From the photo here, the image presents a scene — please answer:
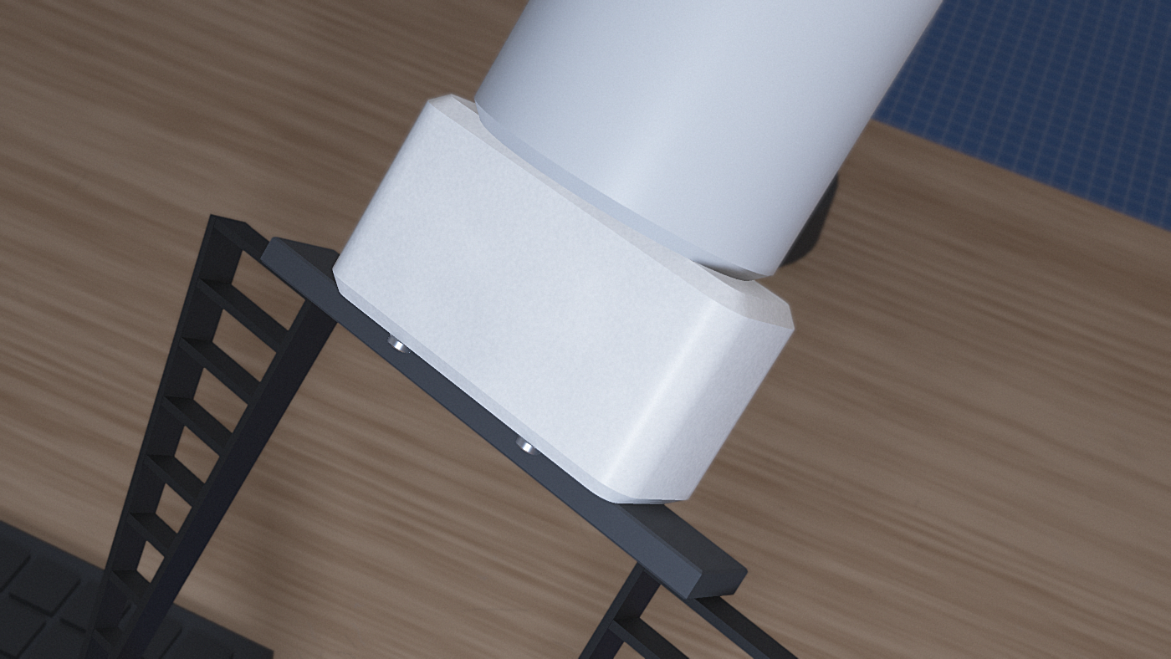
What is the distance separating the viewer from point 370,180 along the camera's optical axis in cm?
77.0

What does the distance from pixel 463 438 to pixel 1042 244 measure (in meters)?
0.302

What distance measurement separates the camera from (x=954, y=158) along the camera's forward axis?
85.4 cm

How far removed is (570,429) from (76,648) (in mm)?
310

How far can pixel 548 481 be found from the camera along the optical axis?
32.2 centimetres

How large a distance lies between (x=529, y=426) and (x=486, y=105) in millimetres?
57

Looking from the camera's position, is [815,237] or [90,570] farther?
[815,237]

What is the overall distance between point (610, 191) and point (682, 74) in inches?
0.90

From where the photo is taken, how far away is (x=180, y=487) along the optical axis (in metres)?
0.369

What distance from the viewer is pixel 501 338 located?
32.1 cm

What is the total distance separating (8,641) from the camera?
564 millimetres

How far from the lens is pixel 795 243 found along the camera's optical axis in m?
0.765

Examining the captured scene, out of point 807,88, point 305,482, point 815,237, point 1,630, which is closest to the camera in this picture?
point 807,88

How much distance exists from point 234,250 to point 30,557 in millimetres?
255

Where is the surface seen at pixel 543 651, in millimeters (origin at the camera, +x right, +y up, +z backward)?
(-14, -110, -618)

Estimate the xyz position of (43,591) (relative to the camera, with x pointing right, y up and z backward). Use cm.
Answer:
(-17.4, -8.4, -57.9)

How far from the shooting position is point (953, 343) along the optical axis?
30.08 inches

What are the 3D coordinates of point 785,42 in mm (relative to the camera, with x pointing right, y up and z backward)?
(33, 47, -296)

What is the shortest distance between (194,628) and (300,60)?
32.1 cm

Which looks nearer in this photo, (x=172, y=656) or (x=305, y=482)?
(x=172, y=656)

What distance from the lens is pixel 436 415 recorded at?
2.244 ft

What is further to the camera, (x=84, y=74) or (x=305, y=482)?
(x=84, y=74)

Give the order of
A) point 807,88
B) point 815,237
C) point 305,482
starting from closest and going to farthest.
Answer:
point 807,88, point 305,482, point 815,237
